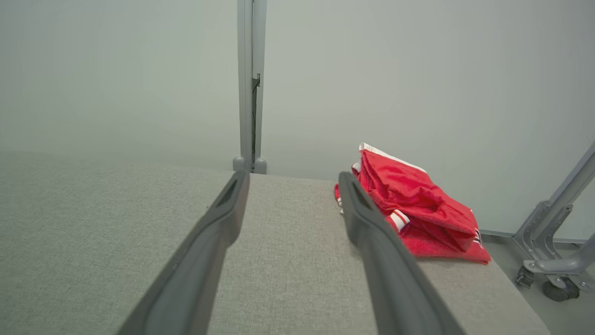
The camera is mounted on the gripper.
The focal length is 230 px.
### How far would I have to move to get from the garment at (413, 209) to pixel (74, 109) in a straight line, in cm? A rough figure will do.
Approx. 95 centimeters.

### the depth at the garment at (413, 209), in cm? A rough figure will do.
Approx. 30 centimeters.

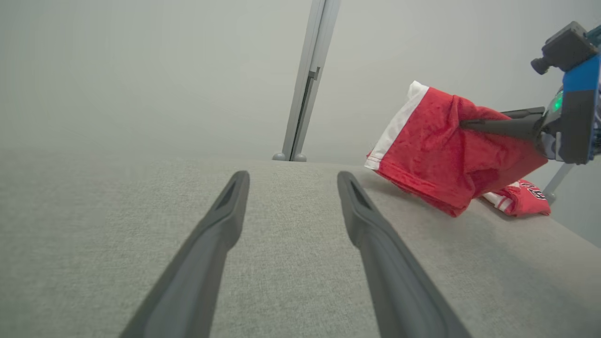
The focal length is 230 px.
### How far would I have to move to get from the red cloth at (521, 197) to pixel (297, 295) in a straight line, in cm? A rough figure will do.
Approx. 41 centimeters.

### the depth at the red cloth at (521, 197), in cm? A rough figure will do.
Approx. 37 centimeters.

